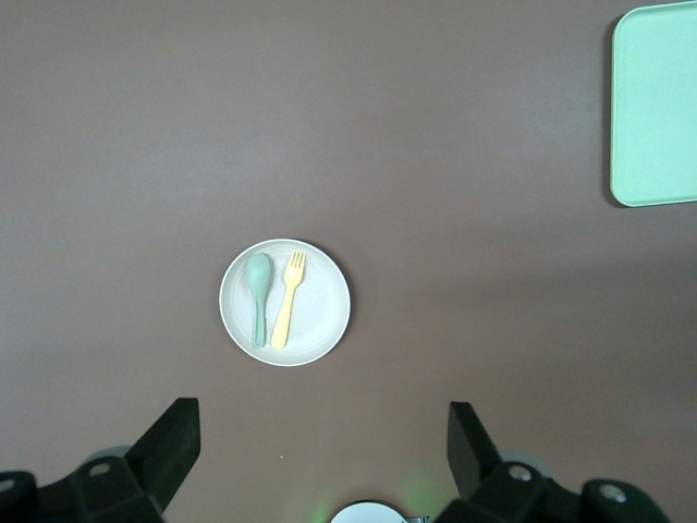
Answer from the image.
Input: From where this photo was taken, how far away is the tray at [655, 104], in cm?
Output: 58.4 cm
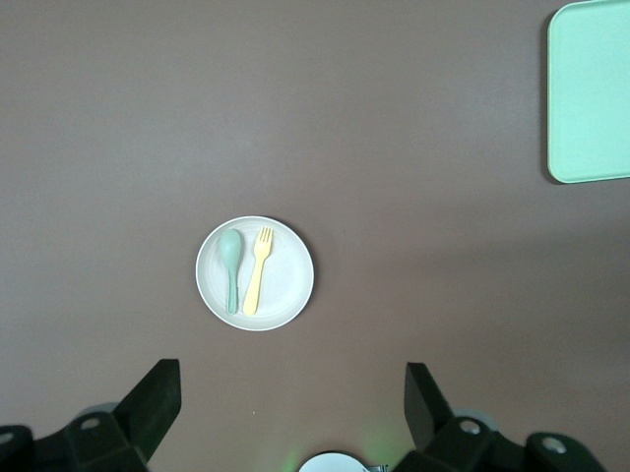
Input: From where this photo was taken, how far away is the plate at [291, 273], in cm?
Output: 65.5 cm
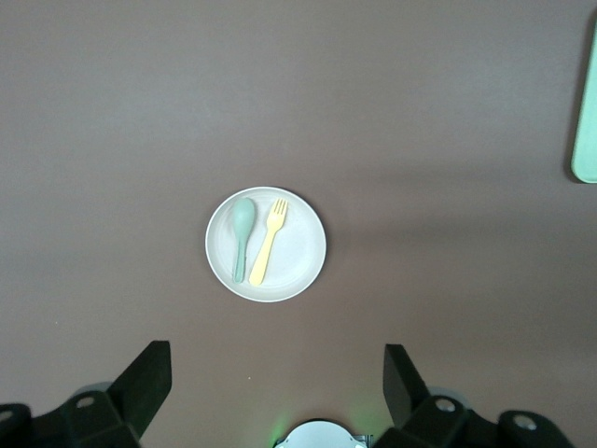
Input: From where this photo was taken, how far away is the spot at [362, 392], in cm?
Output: 68.1 cm
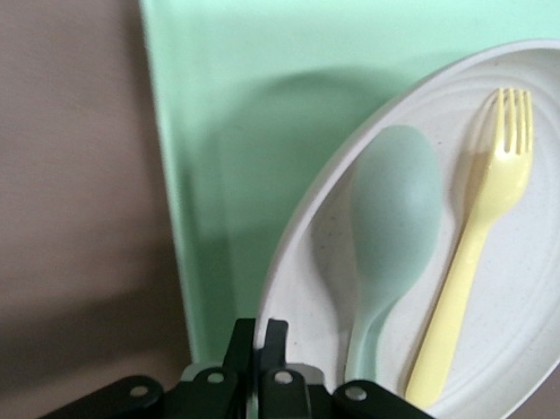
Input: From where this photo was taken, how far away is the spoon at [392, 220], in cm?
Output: 14.7 cm
